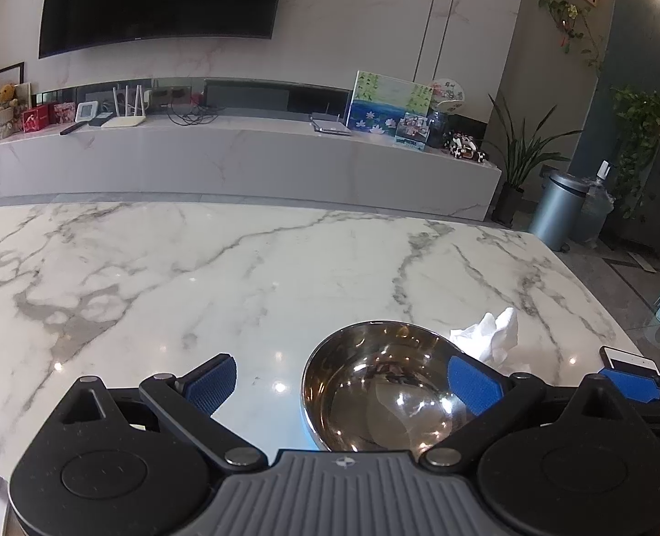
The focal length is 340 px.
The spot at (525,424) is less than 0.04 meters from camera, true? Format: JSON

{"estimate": false}

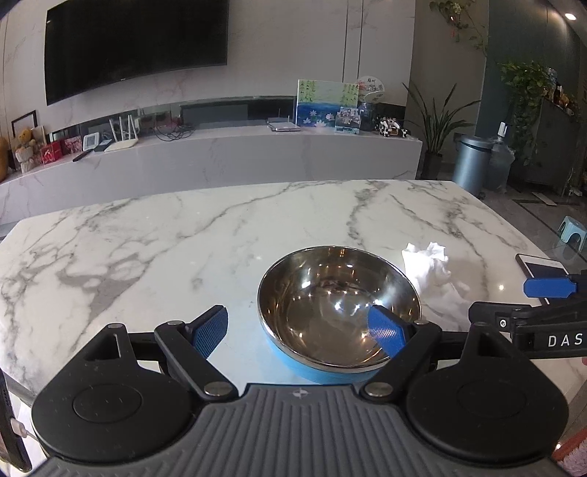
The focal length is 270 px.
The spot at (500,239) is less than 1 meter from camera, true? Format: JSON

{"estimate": true}

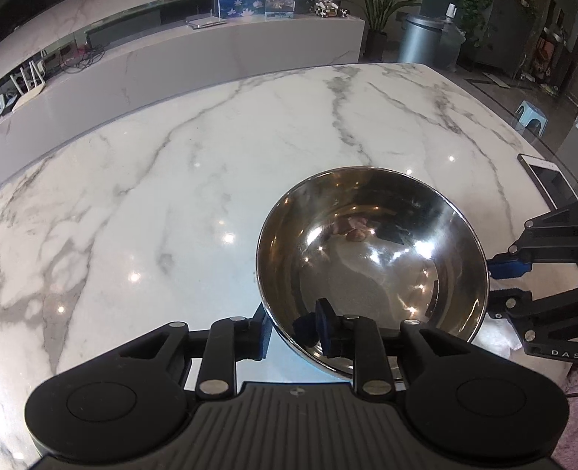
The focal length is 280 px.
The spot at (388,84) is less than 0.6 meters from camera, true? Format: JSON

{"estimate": true}

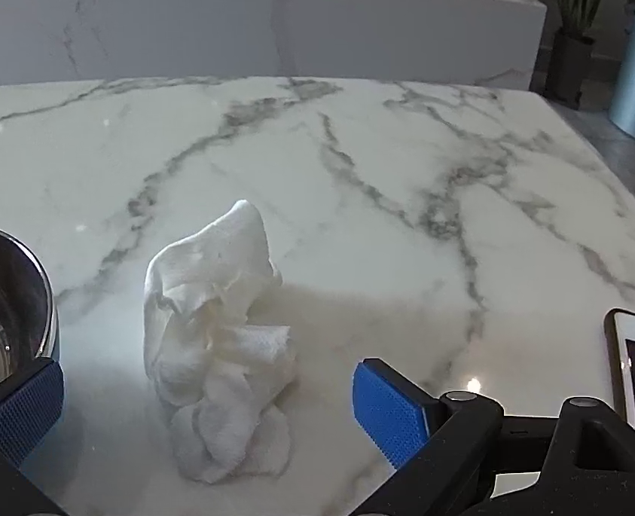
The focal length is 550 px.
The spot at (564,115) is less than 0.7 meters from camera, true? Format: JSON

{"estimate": false}

